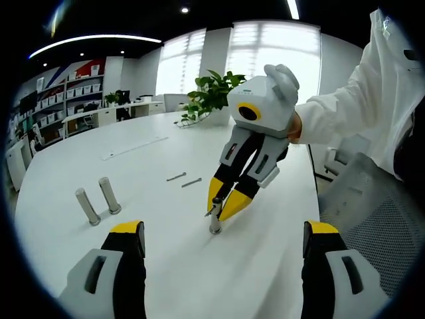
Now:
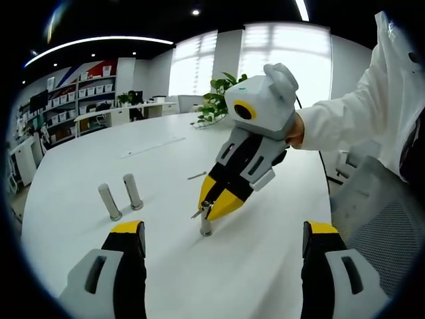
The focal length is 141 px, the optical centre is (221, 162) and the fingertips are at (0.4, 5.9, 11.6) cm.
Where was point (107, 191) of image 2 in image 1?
[84, 195]
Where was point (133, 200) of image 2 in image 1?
[111, 204]
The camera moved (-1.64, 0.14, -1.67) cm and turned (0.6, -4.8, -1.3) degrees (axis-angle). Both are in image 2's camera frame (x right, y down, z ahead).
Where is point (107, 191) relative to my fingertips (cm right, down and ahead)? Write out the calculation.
In image 1: (84, 195)
Lens distortion: too large to triangulate
Depth by eye ~ 16.1 cm
Right of the camera ~ -17.5 cm
Down from the camera ~ 4.4 cm
From the fingertips = (right, down, depth) - fingertips = (-17.5, 4.4, 16.1) - (0.4, 5.9, 11.6) = (-17.9, -1.5, 4.5) cm
Between the fingers? no
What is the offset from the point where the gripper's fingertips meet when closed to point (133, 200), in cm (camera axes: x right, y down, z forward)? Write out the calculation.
In image 1: (111, 204)
Lens distortion: too large to triangulate
Depth by eye ~ 20.5 cm
Right of the camera ~ -15.2 cm
Down from the camera ~ 6.6 cm
From the fingertips = (right, down, depth) - fingertips = (-15.2, 6.6, 20.5) - (0.4, 5.9, 11.6) = (-15.6, 0.7, 8.9) cm
Between the fingers? no
